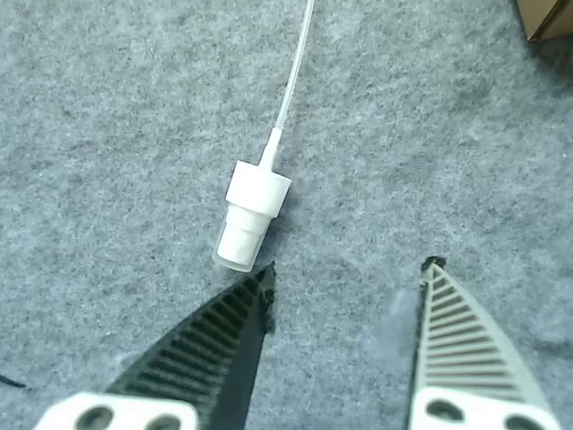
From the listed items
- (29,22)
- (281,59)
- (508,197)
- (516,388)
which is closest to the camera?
(516,388)

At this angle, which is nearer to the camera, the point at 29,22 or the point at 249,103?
the point at 249,103

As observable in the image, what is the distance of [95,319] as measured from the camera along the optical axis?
18.8cm

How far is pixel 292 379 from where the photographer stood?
0.171m

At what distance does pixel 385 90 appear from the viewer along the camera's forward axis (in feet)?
0.578

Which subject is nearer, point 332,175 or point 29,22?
point 332,175

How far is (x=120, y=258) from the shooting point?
0.619ft

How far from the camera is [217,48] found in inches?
7.54

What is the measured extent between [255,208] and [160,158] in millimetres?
57

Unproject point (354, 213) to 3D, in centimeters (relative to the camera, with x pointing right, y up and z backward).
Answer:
(2.7, 0.1, -17.3)

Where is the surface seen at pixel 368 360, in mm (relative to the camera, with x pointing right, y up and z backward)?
(32, -56, -166)

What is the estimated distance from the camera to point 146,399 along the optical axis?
81 millimetres

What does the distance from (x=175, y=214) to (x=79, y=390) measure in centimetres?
8.7

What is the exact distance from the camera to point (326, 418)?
0.548ft

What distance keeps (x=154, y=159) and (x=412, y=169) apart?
0.364 feet

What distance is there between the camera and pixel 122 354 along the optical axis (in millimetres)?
184

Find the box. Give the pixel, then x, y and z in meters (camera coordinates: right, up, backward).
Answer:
[558,7], at (0.091, 0.070, -0.143)

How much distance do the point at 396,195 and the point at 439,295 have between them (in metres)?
0.065
